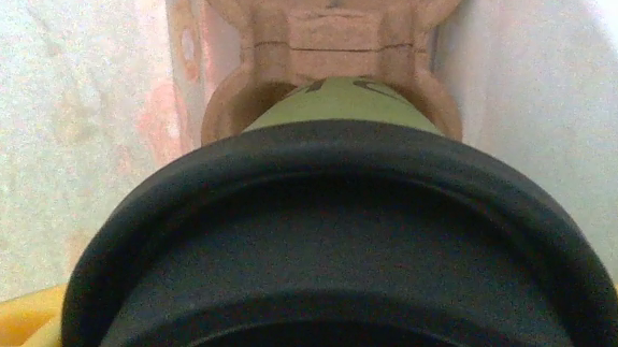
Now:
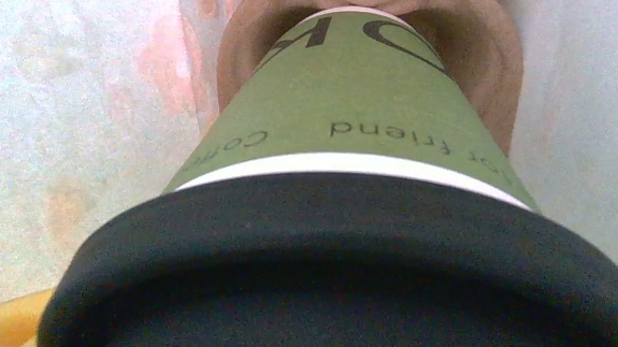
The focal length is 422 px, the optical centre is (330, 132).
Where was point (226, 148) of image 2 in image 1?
moved
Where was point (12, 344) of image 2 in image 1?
on the gripper
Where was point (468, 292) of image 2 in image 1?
on the gripper
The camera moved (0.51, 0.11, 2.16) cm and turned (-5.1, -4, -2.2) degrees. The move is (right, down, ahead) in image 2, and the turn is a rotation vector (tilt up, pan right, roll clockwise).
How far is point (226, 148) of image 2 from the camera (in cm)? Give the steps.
Same point in image 1: it moved, so can't triangulate
Depth by eye: about 7.3 cm
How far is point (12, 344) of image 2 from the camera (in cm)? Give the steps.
Same point in image 1: it moves with the camera, so can't triangulate
Depth by eye: about 6.8 cm
